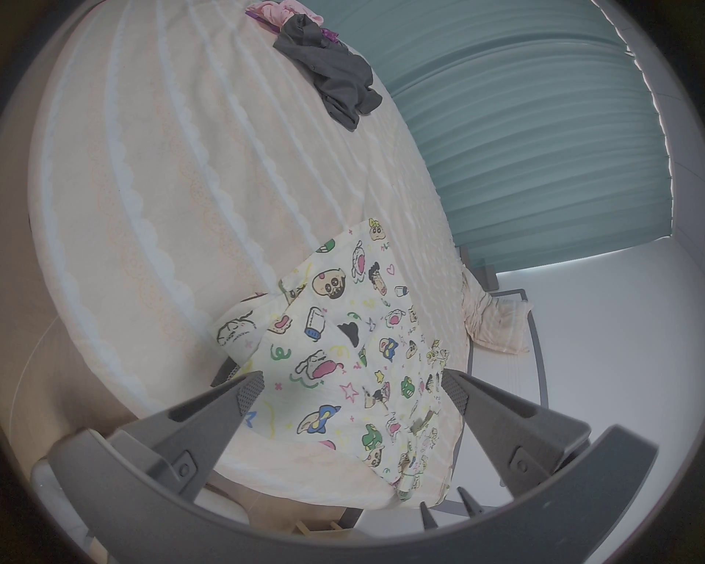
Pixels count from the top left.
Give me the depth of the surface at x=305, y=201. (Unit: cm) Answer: Looks like 23.5 cm.
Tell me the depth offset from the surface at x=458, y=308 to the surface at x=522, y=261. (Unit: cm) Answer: Depth difference is 47.0 cm.
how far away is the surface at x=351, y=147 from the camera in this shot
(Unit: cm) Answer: Its depth is about 35.6 cm.
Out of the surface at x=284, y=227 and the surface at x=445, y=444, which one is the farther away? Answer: The surface at x=445, y=444 is farther.
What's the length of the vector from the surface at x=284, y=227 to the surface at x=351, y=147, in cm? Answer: Roughly 28.3 cm in a straight line.
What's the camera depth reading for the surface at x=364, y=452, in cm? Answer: 22.2 cm from the camera.
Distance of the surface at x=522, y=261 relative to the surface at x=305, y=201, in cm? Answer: Around 196.6 cm.
